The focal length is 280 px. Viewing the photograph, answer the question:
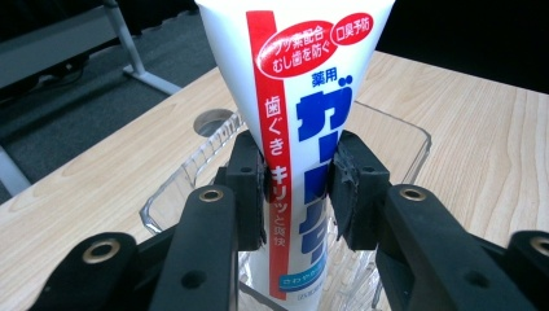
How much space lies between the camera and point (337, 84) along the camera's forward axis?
8.0cm

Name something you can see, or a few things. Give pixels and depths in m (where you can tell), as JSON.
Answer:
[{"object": "white toothpaste tube", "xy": [295, 97], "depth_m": 0.079}, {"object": "clear plastic container", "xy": [402, 139]}]

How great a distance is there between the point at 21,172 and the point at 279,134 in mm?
1468

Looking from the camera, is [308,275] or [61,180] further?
[61,180]

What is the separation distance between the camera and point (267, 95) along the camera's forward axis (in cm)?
7.7

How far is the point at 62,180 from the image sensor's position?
0.879 ft

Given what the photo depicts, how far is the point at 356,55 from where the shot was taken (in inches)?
3.05

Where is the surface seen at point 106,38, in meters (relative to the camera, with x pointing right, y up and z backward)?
(-0.826, 0.578, -1.372)

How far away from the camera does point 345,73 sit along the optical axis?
0.260 feet

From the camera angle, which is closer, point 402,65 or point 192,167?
point 192,167

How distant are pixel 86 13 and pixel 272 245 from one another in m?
1.591

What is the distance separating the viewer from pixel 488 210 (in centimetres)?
22.7

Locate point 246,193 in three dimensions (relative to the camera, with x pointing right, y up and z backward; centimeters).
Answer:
(-0.8, -1.1, -8.0)

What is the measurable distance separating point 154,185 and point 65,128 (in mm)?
1379

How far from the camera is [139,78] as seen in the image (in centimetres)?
152.5

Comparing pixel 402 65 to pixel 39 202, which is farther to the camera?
pixel 402 65

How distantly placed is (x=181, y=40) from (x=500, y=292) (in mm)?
2102

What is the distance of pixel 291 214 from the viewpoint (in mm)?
97
